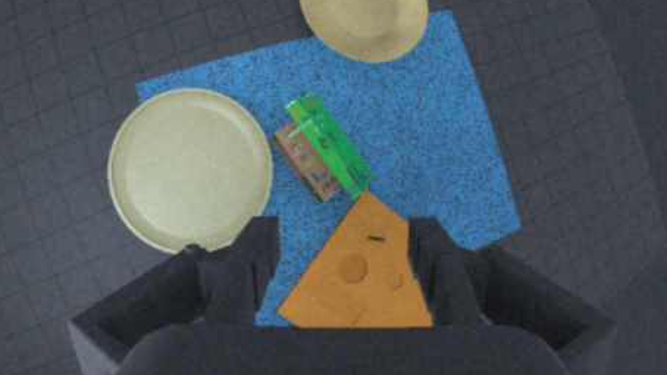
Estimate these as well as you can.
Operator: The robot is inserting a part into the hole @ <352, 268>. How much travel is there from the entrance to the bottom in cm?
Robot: 0.7 cm.
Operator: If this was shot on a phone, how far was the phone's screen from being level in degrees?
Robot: 15°.
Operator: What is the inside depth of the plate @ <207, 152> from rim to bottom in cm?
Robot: 1.0 cm.
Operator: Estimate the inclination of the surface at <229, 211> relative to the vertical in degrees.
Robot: 90°.
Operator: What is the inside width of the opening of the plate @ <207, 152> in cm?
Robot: 17.4 cm.
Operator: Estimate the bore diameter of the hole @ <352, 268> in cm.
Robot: 3.5 cm.
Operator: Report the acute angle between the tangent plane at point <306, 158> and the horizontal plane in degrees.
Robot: 0°.
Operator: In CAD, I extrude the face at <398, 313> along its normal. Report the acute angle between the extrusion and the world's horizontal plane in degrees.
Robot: 90°.
